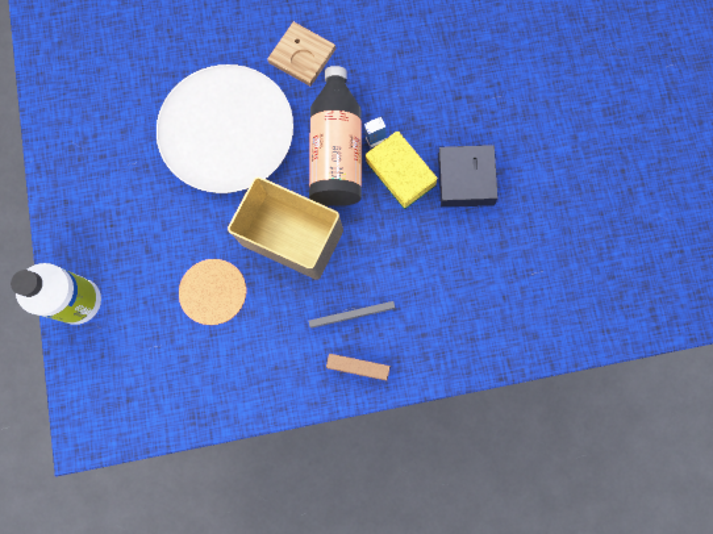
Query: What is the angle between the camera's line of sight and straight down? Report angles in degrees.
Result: Approximately 13°
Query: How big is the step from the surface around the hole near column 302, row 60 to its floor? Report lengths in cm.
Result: Approximately 0.6 centimeters
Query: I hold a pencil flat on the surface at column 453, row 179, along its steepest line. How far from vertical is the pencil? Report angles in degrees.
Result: Approximately 90°
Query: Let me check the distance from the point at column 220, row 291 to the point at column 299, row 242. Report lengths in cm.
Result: Approximately 12.4 centimeters
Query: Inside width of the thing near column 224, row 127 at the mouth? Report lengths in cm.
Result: Approximately 18.6 centimeters
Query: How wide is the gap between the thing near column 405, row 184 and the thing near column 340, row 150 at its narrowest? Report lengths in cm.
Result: Approximately 0.6 centimeters
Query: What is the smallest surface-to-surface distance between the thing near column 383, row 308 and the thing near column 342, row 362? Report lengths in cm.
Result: Approximately 4.0 centimeters
